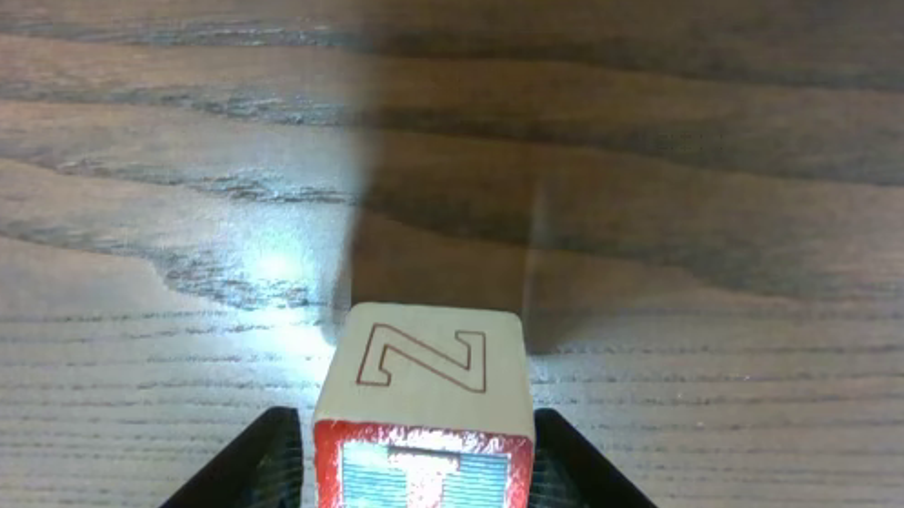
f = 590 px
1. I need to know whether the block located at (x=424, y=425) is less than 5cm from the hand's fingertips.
Yes.
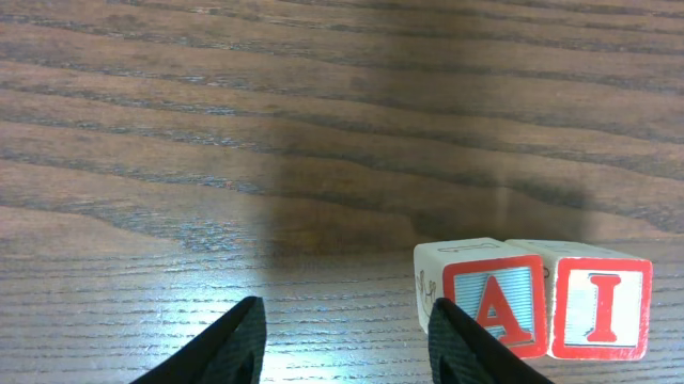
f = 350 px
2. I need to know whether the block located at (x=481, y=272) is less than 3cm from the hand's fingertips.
No.
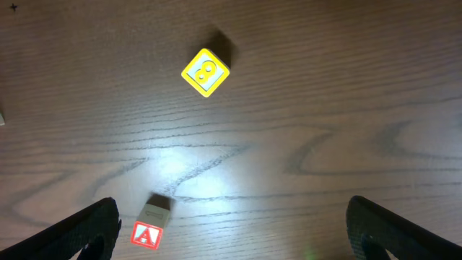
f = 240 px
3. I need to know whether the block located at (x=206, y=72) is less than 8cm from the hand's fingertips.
No.
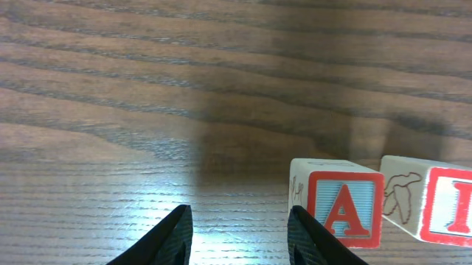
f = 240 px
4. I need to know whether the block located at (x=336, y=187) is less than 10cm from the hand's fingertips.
Yes.
